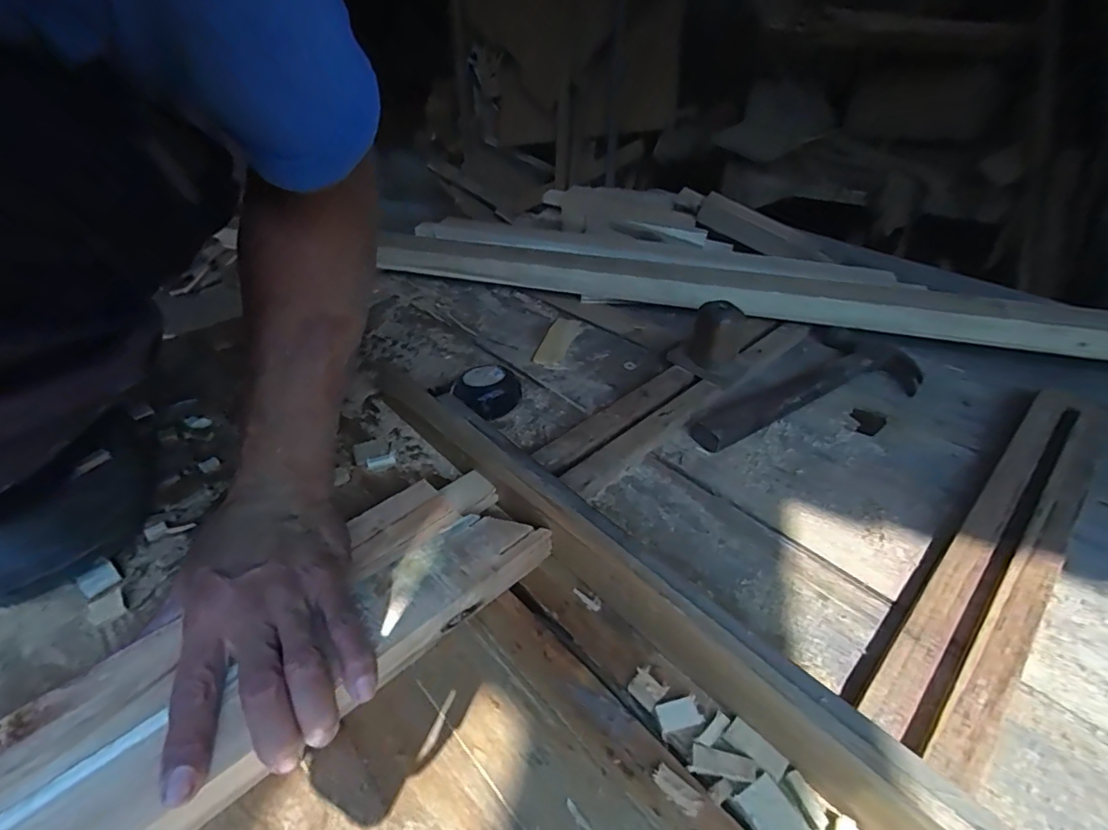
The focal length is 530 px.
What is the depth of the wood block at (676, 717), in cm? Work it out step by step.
Opposite edges: (659, 725), (703, 714)
Physical span ≈ 2.6 cm
Apparent span = sqrt((703 - 659)^2 + (725 - 714)^2) = 45 px
Depth = focal length * physical span / apparent span = 530 * 2.6 / 45 = 30.6 cm
